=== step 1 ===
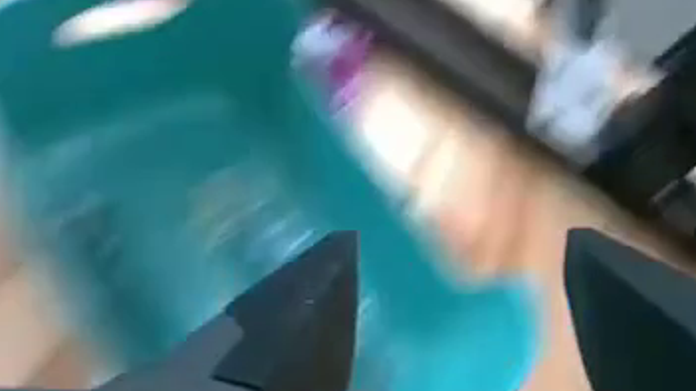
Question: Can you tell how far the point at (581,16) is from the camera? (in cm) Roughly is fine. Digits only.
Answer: 49

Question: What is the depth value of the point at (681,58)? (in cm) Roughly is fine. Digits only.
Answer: 36

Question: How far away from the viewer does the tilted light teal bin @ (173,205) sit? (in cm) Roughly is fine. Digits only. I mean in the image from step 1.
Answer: 29

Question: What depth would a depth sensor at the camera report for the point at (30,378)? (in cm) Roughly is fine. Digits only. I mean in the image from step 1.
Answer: 24

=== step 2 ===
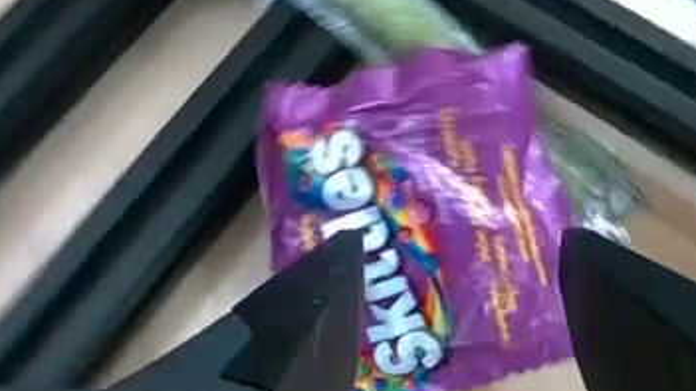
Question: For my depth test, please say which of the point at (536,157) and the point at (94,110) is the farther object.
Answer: point at (94,110)

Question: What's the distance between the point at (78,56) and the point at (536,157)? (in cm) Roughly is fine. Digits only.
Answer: 12

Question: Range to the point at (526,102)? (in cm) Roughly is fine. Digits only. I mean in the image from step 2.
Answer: 14

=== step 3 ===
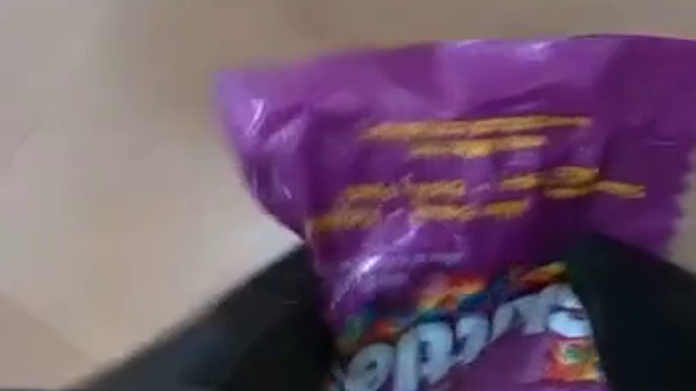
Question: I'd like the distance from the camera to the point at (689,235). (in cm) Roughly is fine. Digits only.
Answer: 9

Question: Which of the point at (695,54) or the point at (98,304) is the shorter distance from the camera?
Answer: point at (695,54)

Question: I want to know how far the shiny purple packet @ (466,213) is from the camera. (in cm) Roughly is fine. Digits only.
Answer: 8

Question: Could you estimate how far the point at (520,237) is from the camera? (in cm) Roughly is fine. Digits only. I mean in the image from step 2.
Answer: 14

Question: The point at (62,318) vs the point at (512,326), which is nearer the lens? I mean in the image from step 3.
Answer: point at (512,326)

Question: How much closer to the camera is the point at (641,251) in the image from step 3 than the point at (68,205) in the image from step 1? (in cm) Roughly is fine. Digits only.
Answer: 18

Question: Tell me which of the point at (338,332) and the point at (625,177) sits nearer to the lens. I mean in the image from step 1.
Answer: point at (338,332)

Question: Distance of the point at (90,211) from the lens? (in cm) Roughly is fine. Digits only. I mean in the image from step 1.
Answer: 27

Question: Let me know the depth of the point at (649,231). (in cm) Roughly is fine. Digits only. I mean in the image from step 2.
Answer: 15

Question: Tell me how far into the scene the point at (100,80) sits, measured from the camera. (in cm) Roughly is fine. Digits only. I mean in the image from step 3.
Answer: 10

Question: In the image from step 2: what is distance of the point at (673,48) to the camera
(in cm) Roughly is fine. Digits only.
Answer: 14

